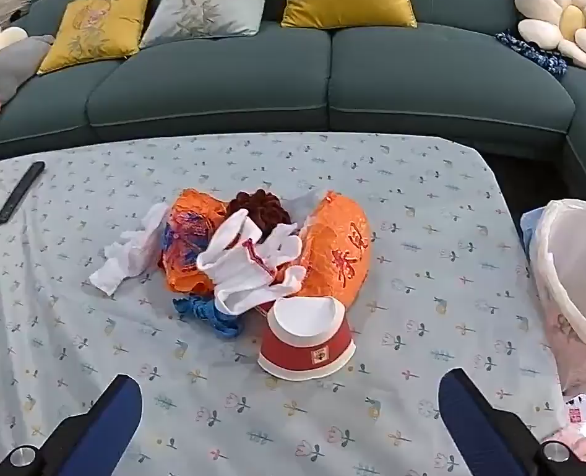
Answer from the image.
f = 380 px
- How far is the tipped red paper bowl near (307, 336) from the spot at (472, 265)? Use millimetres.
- ~240 mm
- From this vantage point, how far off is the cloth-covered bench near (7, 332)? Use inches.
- ~14.8 in
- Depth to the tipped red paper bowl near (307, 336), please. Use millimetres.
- ~273 mm
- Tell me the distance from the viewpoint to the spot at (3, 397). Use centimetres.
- ~31.6 cm
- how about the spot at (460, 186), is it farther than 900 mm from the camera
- No
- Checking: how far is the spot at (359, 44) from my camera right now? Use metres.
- ~0.978 m
